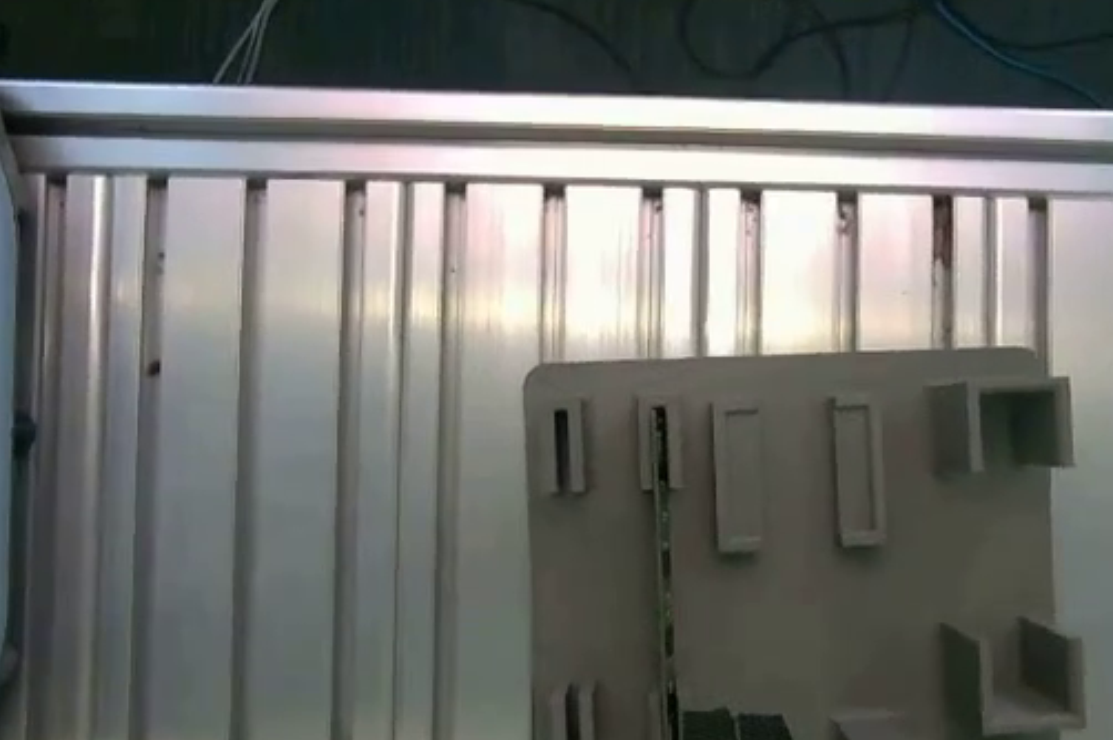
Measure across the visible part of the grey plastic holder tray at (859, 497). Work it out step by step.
Physical size ≈ 20.5 cm
Edges: (533, 601), (1051, 588)
Size in the image = √((1051 − 533)² + (601 − 588)²) = 518 px
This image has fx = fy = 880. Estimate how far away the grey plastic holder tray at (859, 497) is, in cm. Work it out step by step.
Depth = focal length × physical size ÷ size in the image = 880 × 20.5 ÷ 518 = 34.8 cm
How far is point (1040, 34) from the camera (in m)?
1.221
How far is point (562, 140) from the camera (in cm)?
36.0
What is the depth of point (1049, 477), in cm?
35.4
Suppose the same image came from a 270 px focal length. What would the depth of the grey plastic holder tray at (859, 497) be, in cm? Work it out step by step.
Depth = focal length × physical size ÷ size in the image = 270 × 20.5 ÷ 518 = 10.7 cm
